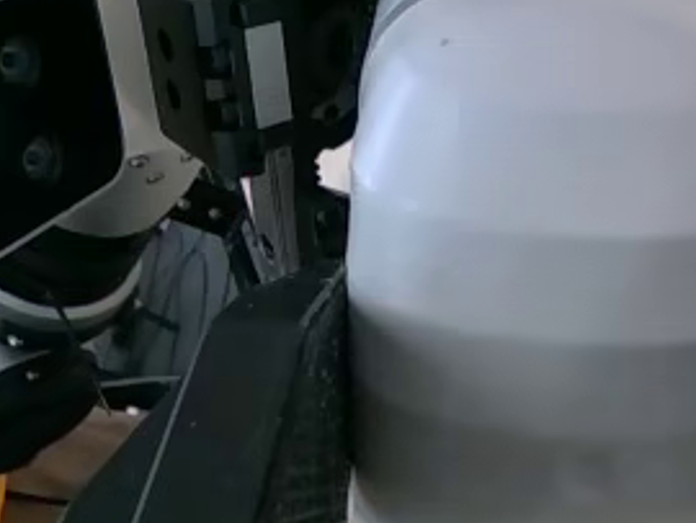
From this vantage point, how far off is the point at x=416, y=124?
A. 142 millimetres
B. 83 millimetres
B.

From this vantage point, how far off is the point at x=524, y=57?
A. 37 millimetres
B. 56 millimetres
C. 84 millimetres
C.

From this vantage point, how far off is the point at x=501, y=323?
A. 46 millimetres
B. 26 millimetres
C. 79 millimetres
C.

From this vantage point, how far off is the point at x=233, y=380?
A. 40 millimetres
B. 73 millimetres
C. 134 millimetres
B.

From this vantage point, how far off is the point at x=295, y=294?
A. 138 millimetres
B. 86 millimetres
B.

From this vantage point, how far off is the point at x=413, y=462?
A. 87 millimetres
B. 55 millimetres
A.

